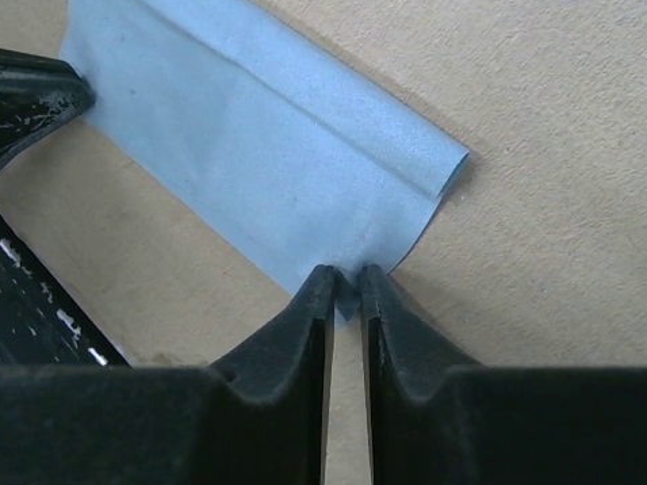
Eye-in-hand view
The spot at x=408, y=26 sits 13.1 cm from the camera.
The spot at x=194, y=77 sits deeper in the scene than the spot at x=548, y=378, by 12.7 cm.
The spot at x=473, y=289 sits 14.1 cm from the camera.
The depth at the spot at x=594, y=348 is 13.0 cm.
The depth at the spot at x=330, y=102 is 14.0 cm.
The estimated depth of the spot at x=554, y=388 from the camera is 3.4 cm.
The estimated distance from the spot at x=473, y=289 to the spot at x=594, y=348 is 3.3 cm.
